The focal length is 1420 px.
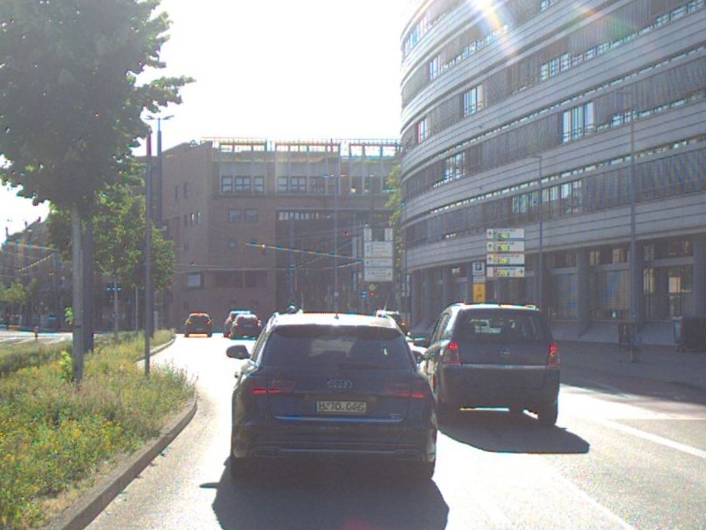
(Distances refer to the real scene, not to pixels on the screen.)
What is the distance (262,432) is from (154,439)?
13.5ft

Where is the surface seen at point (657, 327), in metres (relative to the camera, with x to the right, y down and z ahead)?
(12.71, 2.48, 58.76)

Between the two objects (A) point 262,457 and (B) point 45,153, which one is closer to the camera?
(A) point 262,457

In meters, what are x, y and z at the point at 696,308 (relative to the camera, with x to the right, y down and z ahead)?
(13.23, 1.58, 54.25)

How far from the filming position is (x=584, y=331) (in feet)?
216

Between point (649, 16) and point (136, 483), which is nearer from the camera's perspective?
point (136, 483)

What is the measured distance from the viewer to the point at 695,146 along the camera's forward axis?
5342 cm

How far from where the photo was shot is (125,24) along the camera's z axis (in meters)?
18.0

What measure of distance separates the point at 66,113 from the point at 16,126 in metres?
0.65

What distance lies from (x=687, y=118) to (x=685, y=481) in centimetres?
4219

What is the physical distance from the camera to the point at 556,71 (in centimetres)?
6855

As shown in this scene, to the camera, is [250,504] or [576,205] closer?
[250,504]

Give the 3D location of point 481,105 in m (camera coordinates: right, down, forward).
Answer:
(7.23, -8.49, 79.56)

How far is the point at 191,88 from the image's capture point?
19.2 m

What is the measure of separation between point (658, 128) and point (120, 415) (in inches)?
1752

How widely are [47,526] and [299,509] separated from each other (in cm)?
262

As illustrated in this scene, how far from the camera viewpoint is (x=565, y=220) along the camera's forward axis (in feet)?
219

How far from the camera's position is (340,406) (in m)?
11.5

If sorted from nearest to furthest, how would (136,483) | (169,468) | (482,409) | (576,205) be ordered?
(136,483), (169,468), (482,409), (576,205)

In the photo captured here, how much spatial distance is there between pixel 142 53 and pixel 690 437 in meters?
8.62

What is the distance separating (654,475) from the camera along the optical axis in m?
14.0

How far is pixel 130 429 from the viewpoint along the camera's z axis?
48.8 feet

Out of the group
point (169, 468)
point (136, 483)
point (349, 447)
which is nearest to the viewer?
point (349, 447)
